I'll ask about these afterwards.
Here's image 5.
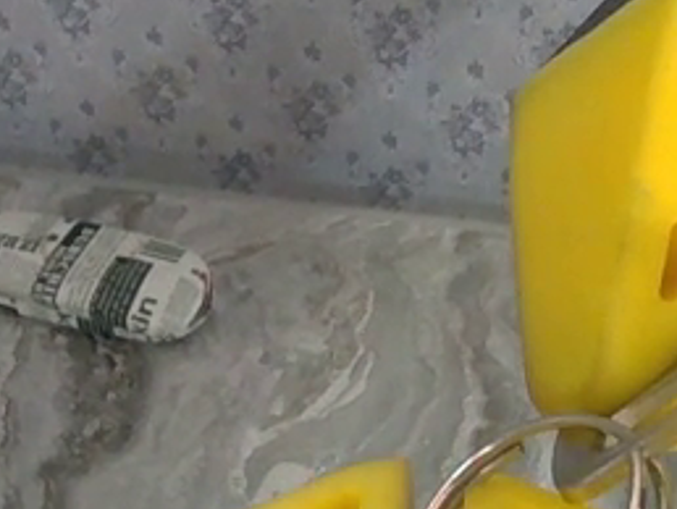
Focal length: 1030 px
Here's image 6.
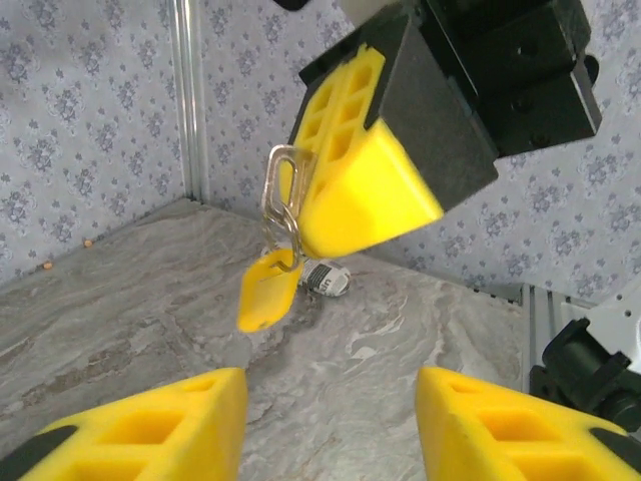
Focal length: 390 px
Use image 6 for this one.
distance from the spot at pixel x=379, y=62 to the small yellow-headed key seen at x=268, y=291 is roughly 0.074m
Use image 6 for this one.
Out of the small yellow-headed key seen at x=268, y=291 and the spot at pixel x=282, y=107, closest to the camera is the small yellow-headed key seen at x=268, y=291.
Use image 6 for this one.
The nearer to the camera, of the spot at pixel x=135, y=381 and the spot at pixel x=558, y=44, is the spot at pixel x=558, y=44.
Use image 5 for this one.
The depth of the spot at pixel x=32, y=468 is 0.531m.
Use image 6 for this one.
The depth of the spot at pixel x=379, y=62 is 0.113m.
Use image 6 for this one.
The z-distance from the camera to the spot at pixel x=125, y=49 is 0.676m.
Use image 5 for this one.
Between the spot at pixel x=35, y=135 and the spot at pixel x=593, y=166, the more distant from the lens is the spot at pixel x=35, y=135.
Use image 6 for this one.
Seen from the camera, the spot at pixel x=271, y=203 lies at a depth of 0.112m.
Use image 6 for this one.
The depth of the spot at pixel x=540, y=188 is 0.636m.
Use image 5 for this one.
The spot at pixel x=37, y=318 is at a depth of 0.614m.
